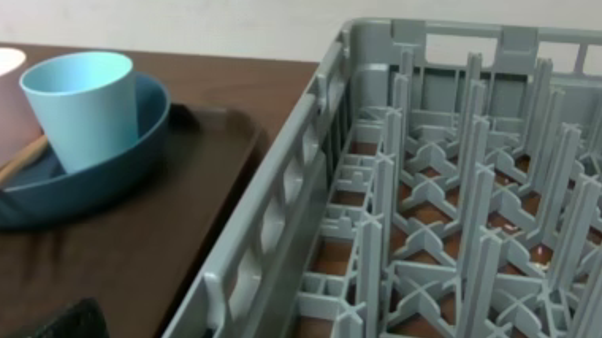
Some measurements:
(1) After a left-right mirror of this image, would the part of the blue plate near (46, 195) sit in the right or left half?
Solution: right
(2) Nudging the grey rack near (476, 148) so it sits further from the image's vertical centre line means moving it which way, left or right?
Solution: right
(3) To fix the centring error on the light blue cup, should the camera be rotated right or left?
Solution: left
